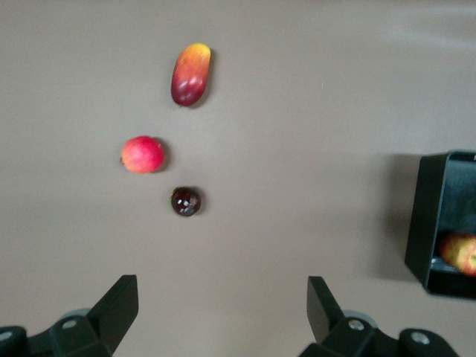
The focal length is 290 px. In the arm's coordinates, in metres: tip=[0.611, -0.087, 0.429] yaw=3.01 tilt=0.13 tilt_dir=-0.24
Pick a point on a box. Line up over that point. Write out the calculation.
Box: at (435, 216)
Where the gripper would land: (262, 196)
Error right in the picture ~ 0.286 m
Error up in the picture ~ -0.022 m
Picture right, in the arm's axes = (cos(yaw), sin(yaw)) = (cos(3.01), sin(3.01)) = (-0.991, 0.131)
Picture up, in the arm's axes = (-sin(yaw), cos(yaw)) = (-0.131, -0.991)
Move = error right * picture right + error up * picture up = 0.286 * (-0.991, 0.131) + (-0.022) * (-0.131, -0.991) = (-0.281, 0.059) m
Target = tip + move = (0.611, -0.087) + (-0.281, 0.059) = (0.330, -0.028) m
Length of the move = sqrt((-0.281)**2 + 0.059**2) = 0.287 m
Already lined up (within 0.02 m)? 0.287 >= 0.02, so no
